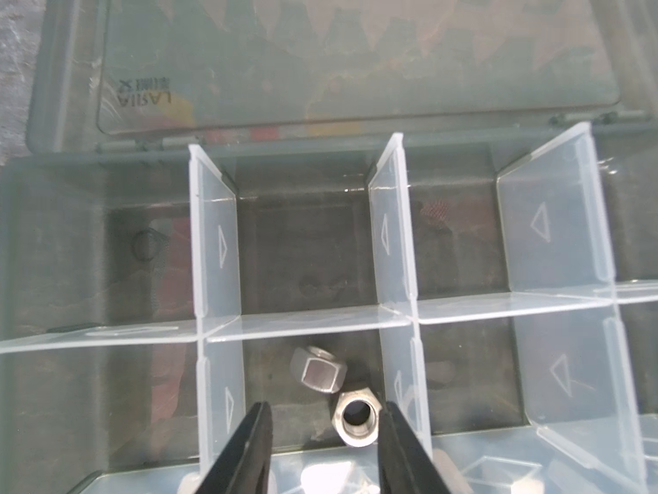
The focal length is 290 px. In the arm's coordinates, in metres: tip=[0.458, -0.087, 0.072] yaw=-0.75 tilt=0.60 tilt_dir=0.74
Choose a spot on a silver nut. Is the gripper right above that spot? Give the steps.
Silver nut: at (356, 421)
Where the gripper would land: (313, 381)
Gap right in the image ~ 0.021 m
Gap up in the image ~ -0.018 m
Image right, in the arm's axes = (cos(yaw), sin(yaw)) = (cos(-0.75), sin(-0.75)) = (0.732, -0.682)
Image up, in the arm's axes = (-sin(yaw), cos(yaw)) = (0.682, 0.732)
Move = gap right * image right + gap up * image up = 0.021 * (0.732, -0.682) + (-0.018) * (0.682, 0.732) = (0.003, -0.027) m
Goal = tip + move = (0.458, -0.087) + (0.003, -0.027) = (0.461, -0.114) m
Distance to move = sqrt(0.003**2 + (-0.027)**2) = 0.027 m
Lined up (within 0.02 m)? 0.027 >= 0.02, so no
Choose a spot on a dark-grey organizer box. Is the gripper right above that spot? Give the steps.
Dark-grey organizer box: at (33, 254)
Where the gripper would land: (313, 381)
Gap right in the image ~ -0.113 m
Gap up in the image ~ 0.054 m
Image right, in the arm's axes = (cos(yaw), sin(yaw)) = (cos(-0.75), sin(-0.75)) = (0.732, -0.682)
Image up, in the arm's axes = (-sin(yaw), cos(yaw)) = (0.682, 0.732)
Move = gap right * image right + gap up * image up = -0.113 * (0.732, -0.682) + 0.054 * (0.682, 0.732) = (-0.046, 0.117) m
Goal = tip + move = (0.458, -0.087) + (-0.046, 0.117) = (0.412, 0.030) m
Distance to move = sqrt((-0.046)**2 + 0.117**2) = 0.126 m
Lined up (within 0.02 m)? 0.126 >= 0.02, so no
